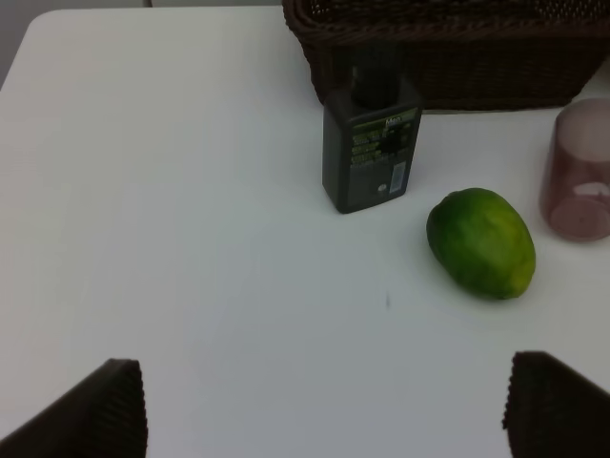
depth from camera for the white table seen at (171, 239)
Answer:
0.391 m.
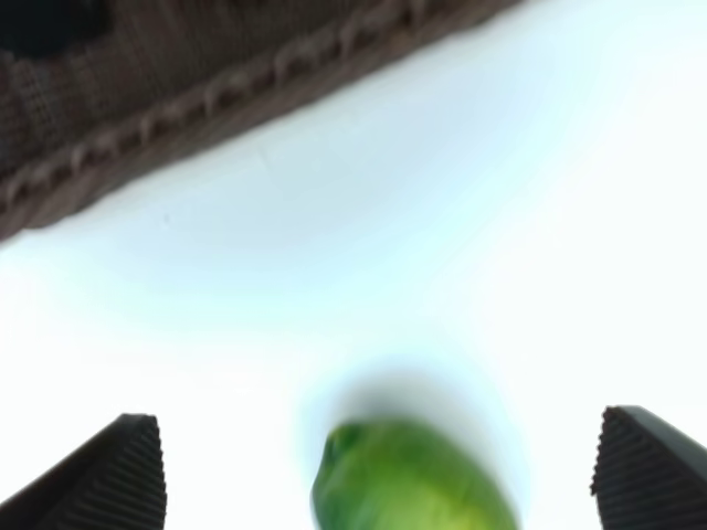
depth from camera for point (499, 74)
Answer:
0.223 m.
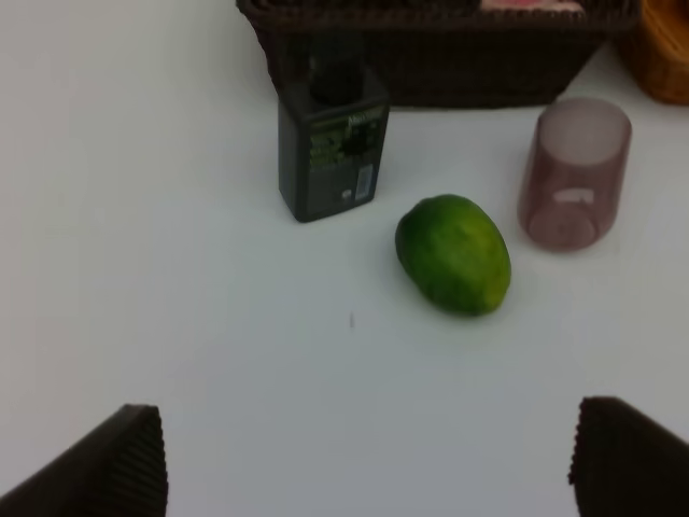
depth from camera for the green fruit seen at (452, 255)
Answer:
0.330 m.
